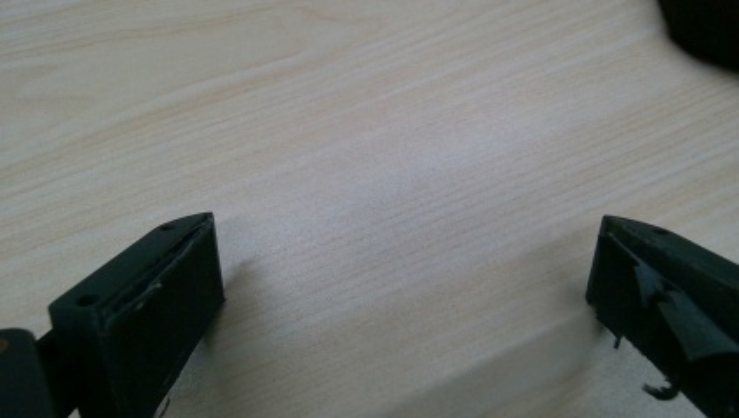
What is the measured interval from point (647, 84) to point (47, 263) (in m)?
0.197

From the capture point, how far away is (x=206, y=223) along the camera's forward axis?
83 millimetres

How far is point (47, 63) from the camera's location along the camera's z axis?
0.447ft

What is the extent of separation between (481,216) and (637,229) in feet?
0.130

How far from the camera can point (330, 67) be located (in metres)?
0.135

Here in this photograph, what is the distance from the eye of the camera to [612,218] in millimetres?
81

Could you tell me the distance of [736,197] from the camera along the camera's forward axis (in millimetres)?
110

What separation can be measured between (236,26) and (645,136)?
0.149 metres

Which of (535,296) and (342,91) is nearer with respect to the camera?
(535,296)

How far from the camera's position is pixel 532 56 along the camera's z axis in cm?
13.6

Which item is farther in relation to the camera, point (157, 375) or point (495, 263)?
point (495, 263)

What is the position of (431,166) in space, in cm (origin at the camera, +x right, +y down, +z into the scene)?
(1.9, -1.3, 11.6)

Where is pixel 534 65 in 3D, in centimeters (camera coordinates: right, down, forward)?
(5.9, -5.2, 13.4)

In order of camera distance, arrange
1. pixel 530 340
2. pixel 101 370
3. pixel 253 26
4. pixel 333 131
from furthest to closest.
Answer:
pixel 253 26 > pixel 333 131 > pixel 530 340 > pixel 101 370

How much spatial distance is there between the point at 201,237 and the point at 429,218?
6.1 cm

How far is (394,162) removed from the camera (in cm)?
11.7

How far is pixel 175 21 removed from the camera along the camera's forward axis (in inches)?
5.73

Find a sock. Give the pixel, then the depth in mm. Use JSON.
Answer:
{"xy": [706, 28], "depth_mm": 135}
